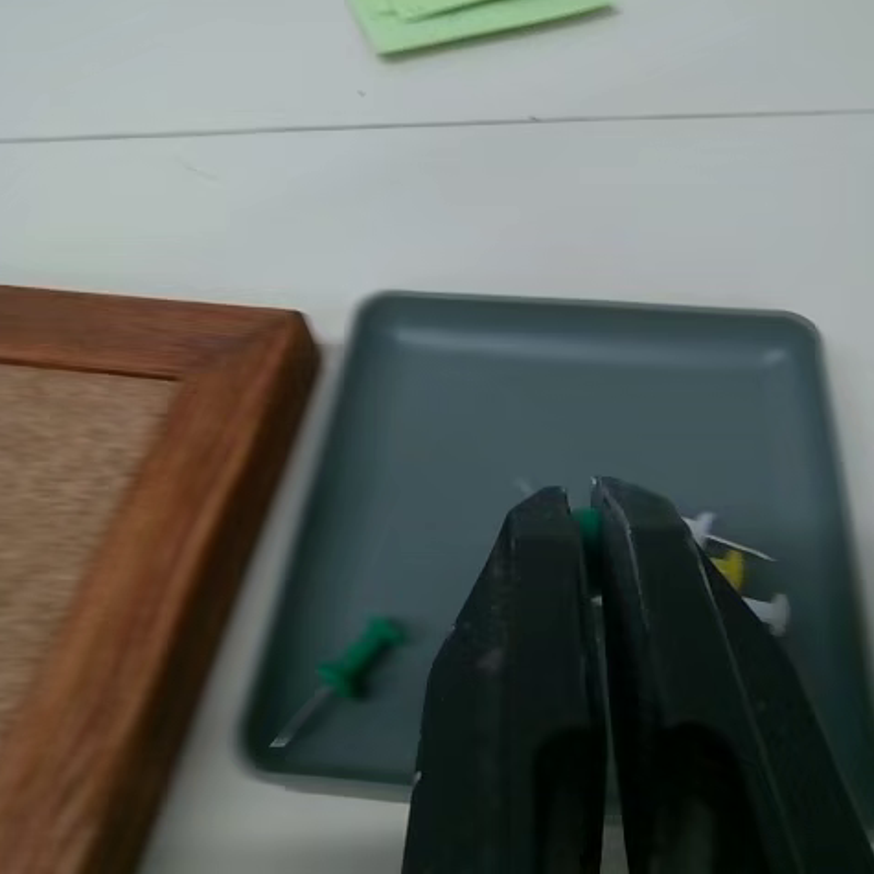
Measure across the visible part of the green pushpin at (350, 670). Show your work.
Actual size ≈ 2.7 cm
Edges: (274, 738), (398, 628)
Apparent size = √((398 − 274)² + (738 − 628)²) = 166 px
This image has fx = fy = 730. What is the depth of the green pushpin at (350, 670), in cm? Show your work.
Depth = focal length × actual size / apparent size = 730 × 2.7 / 166 = 11.9 cm
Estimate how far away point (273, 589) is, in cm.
13.5
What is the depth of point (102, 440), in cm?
14.1
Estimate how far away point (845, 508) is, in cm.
14.5
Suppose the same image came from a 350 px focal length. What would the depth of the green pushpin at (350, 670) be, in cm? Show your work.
Depth = focal length × actual size / apparent size = 350 × 2.7 / 166 = 5.7 cm
